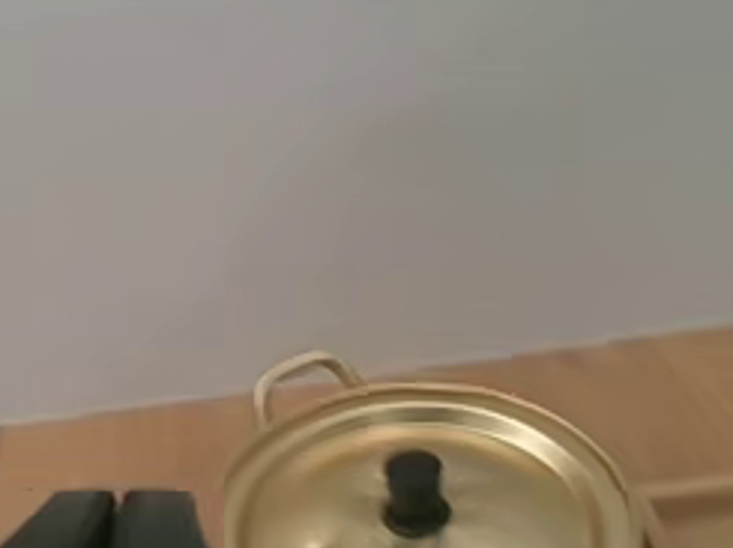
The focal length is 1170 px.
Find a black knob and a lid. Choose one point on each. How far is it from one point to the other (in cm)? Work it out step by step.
Black knob: at (414, 474), depth ~ 44.3 cm
Lid: at (435, 537), depth ~ 44.5 cm
Offset across the image ~ 2.6 cm
Depth offset = 44.5 - 44.3 = 0.2 cm
Total distance = sqrt(offset across the image**2 + depth offset**2) = sqrt(2.6**2 + 0.2**2) = 2.6 cm
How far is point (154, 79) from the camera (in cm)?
57.2
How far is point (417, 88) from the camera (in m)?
0.583
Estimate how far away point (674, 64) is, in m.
0.586
